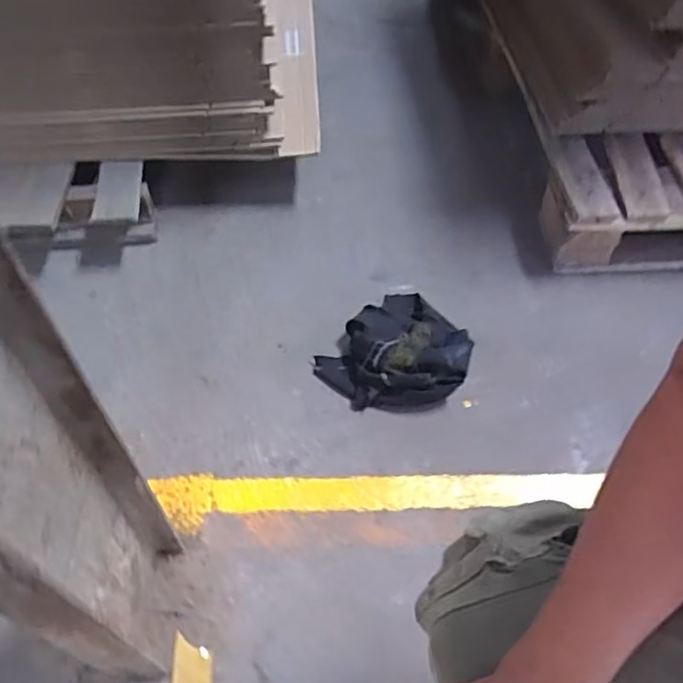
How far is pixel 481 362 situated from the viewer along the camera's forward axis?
3.503 ft

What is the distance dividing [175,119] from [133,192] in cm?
15.5

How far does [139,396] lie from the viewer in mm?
1014

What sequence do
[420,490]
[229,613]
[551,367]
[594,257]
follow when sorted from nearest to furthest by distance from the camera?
[229,613]
[420,490]
[551,367]
[594,257]

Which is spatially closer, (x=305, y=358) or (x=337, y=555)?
(x=337, y=555)

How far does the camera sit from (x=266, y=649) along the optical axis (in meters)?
0.806

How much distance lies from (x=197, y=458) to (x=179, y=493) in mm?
58

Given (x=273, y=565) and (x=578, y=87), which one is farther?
(x=578, y=87)

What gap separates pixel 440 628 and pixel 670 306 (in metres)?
0.905

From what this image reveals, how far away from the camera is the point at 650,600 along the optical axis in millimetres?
378

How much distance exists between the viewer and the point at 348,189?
4.357 ft

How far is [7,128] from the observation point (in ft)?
3.552

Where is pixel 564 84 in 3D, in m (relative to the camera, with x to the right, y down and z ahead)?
(0.422, -0.486, 1.205)

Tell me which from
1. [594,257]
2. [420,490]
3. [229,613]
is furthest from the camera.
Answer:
[594,257]

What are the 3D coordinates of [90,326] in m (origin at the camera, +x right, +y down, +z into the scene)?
(-0.430, -0.025, 1.093)

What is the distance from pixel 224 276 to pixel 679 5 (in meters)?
0.879

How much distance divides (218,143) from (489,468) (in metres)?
0.739

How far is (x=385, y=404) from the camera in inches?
39.70

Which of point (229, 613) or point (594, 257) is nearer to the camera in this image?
point (229, 613)

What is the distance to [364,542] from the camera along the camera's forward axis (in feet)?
2.919

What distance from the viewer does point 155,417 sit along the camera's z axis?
38.83 inches

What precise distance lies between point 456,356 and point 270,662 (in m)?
0.510

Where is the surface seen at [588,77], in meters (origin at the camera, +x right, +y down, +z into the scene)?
(0.447, -0.478, 1.155)
